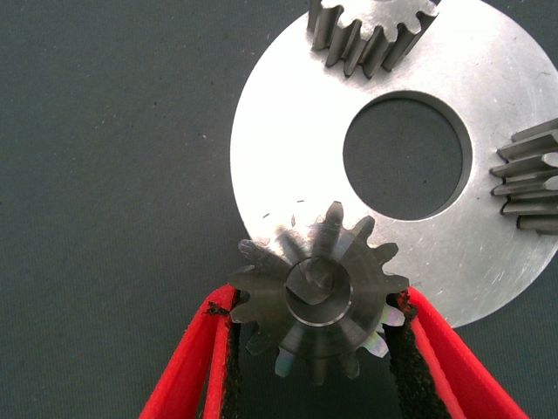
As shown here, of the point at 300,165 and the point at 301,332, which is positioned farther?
the point at 300,165

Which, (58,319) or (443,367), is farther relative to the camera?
(58,319)

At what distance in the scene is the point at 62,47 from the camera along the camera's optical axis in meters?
0.14

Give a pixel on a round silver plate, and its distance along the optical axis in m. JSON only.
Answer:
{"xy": [288, 148], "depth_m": 0.134}

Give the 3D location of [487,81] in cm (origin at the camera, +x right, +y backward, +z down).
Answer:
(8.3, -13.5, -5.0)

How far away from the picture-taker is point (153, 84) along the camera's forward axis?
0.464 ft

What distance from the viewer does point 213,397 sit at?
6.2 cm

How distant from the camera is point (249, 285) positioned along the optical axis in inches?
3.09

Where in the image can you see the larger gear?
[318,291]

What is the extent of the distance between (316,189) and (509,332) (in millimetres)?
102

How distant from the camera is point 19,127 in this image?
14.0 cm

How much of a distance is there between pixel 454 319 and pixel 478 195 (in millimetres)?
51

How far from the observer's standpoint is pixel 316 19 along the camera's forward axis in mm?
124

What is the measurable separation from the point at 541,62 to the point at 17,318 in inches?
9.46

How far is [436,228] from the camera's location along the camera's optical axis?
0.440 ft

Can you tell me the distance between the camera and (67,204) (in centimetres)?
13.9

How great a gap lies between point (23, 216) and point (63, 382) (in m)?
0.07

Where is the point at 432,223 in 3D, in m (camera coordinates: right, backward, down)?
(0.059, -0.134, 0.008)
